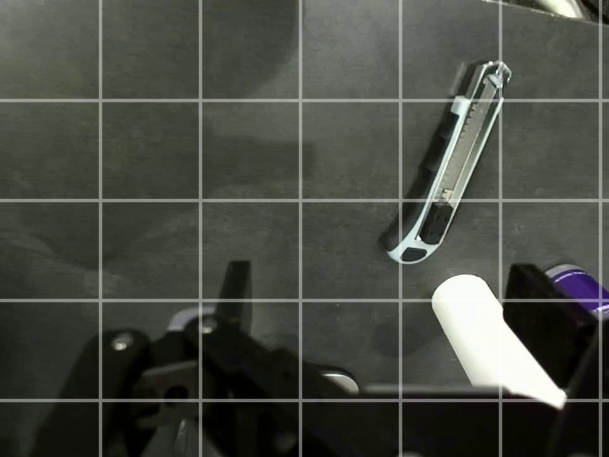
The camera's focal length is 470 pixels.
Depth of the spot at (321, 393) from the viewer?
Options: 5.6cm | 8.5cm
8.5cm

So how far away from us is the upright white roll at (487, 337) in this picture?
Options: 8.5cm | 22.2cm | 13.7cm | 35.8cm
35.8cm

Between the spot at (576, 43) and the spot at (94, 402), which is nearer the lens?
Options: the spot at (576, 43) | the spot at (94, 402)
the spot at (94, 402)

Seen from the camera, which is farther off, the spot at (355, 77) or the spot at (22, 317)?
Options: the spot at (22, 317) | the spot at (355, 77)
the spot at (22, 317)

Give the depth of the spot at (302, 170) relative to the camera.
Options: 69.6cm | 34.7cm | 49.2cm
34.7cm

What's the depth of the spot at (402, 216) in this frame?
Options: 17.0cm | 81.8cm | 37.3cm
37.3cm

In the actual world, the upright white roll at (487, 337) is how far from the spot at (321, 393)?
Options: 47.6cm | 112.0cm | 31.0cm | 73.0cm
31.0cm

